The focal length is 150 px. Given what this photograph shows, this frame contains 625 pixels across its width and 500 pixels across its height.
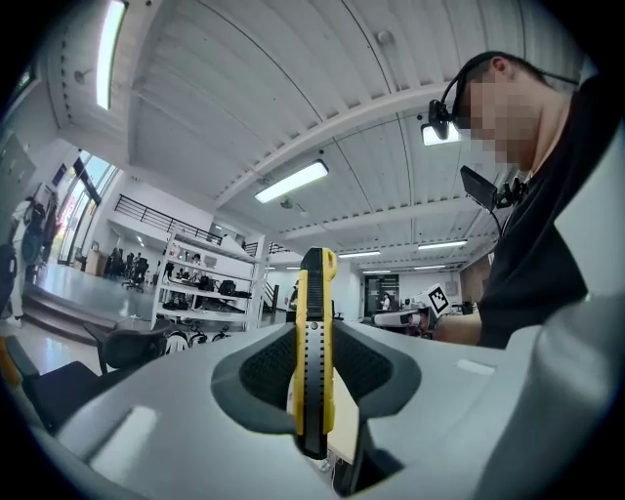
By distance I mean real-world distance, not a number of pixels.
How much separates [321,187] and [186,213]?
7.841m

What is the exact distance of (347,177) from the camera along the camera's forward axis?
6.525ft

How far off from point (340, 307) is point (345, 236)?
2.966 metres

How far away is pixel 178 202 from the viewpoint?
5.840 metres

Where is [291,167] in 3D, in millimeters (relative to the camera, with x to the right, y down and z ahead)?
(-286, -1160, 1913)

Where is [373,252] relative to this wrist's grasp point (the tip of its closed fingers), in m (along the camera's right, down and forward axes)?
(1.650, 0.026, 3.673)

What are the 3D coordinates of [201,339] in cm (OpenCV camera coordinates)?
(-159.6, 130.6, 164.3)

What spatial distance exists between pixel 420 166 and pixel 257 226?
11.667 feet

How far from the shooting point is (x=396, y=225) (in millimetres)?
3069

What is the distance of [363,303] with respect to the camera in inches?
237.80

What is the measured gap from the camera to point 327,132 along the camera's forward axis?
120.8 cm

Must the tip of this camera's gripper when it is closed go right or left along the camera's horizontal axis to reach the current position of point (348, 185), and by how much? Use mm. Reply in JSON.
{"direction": "right", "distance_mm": 556}

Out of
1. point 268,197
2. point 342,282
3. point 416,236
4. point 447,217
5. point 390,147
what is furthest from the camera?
point 342,282

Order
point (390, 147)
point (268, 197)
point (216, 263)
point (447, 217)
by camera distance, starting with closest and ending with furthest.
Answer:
point (390, 147) < point (268, 197) < point (447, 217) < point (216, 263)

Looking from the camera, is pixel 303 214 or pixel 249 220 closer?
pixel 303 214

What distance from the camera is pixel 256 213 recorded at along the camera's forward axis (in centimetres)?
324.8

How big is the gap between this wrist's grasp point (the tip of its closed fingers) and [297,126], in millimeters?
1851

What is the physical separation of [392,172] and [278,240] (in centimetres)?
322.5

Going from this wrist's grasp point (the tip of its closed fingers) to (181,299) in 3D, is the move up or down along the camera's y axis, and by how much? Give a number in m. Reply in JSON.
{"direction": "down", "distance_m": 0.806}

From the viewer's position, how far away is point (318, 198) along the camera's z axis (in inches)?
101.03

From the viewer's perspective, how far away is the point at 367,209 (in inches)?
105.78

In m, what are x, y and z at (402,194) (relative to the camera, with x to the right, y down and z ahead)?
(1.509, -0.909, 2.136)

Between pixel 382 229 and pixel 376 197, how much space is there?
124.5cm

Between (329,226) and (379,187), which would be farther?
(329,226)

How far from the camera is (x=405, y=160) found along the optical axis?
4.975 ft

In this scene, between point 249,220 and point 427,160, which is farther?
point 249,220

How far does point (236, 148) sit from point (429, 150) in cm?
241.6
